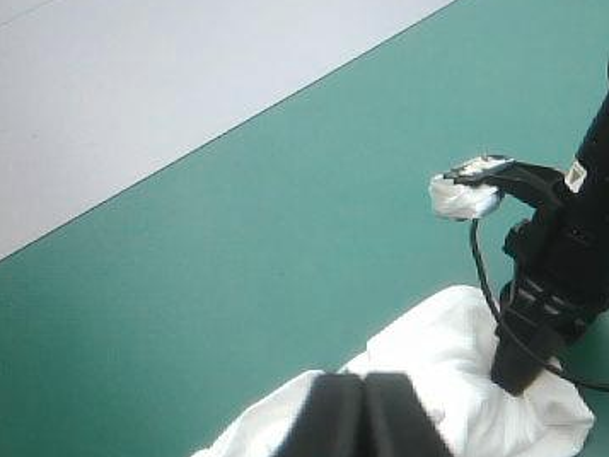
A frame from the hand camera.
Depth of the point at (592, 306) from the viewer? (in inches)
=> 19.5 inches
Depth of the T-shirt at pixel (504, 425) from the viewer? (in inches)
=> 21.6 inches
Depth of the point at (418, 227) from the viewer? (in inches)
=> 26.2 inches
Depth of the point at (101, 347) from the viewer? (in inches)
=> 25.7 inches
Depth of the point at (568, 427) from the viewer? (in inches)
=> 21.4 inches
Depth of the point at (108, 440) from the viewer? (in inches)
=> 23.8 inches
